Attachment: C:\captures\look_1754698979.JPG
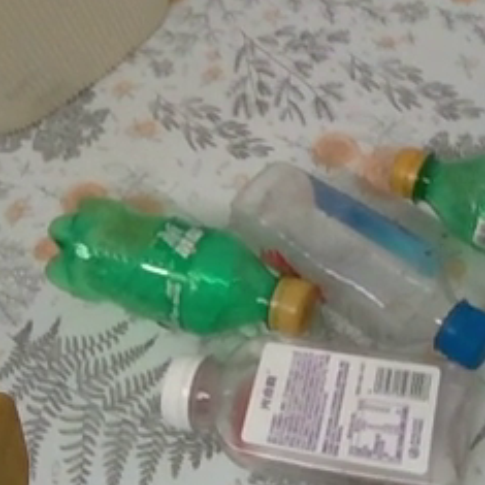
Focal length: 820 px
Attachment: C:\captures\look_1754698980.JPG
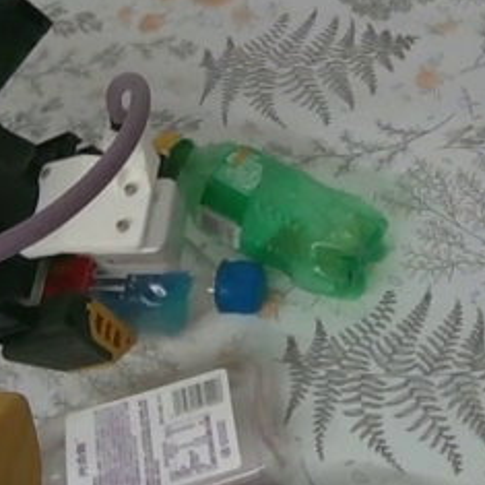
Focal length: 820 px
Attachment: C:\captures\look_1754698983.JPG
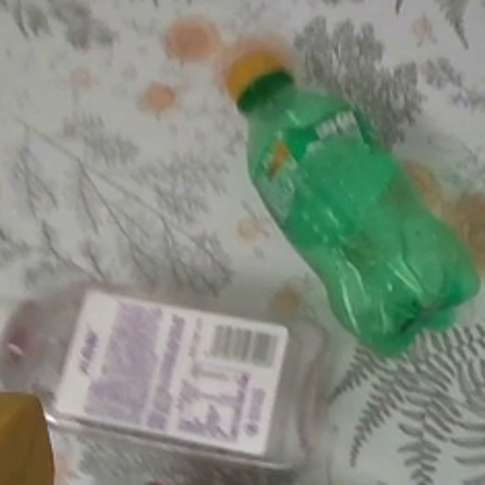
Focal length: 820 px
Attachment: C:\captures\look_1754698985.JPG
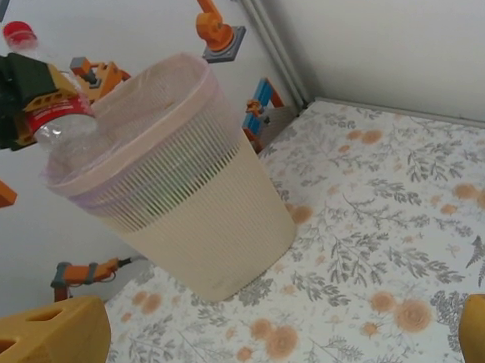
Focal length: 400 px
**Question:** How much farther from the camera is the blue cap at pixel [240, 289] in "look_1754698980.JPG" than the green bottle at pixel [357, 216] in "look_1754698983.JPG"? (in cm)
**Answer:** 11.7

